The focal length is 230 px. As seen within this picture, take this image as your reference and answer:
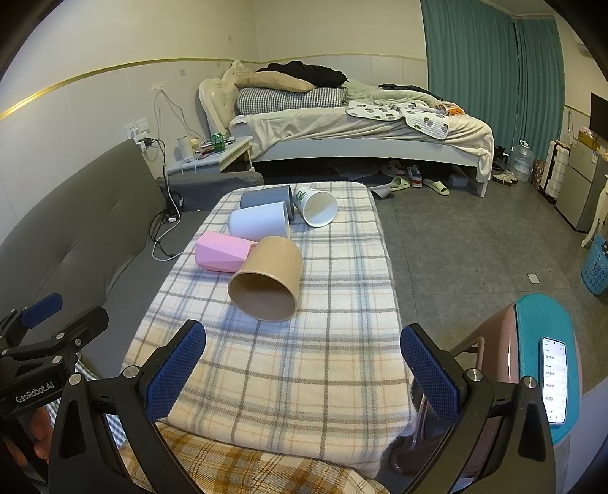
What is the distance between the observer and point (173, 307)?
333 millimetres

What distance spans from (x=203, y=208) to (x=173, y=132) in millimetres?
654

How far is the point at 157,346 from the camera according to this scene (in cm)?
27.8

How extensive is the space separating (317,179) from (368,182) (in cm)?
40.1

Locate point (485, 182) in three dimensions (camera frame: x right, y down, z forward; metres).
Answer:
(1.411, -0.566, 1.346)

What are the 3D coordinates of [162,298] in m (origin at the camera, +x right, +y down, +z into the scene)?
(-0.245, 0.076, 0.350)

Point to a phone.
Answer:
[555, 380]

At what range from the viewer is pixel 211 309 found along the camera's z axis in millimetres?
327

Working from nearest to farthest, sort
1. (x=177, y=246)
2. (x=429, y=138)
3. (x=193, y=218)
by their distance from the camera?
(x=177, y=246) < (x=193, y=218) < (x=429, y=138)

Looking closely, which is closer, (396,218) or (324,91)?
(396,218)

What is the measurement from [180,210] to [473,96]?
11.607ft

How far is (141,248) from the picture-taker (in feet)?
2.750

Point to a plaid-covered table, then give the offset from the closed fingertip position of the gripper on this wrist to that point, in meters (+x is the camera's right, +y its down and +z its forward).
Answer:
[304,365], offset (0.000, 0.091, 0.121)

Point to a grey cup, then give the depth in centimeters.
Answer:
[266, 198], 44.1 centimeters

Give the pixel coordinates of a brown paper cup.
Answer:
[268,279]

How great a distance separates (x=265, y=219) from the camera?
1.268ft

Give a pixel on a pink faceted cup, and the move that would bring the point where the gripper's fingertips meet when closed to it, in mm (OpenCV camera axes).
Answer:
[222, 257], offset (-126, -34, 219)

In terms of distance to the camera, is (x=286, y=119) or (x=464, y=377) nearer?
(x=464, y=377)

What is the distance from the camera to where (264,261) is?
0.273 m

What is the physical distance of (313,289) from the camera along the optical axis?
338mm

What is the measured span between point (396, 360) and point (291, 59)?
3.209 metres

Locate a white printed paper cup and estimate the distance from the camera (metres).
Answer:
(317, 207), 0.448 metres

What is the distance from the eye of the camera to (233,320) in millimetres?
309
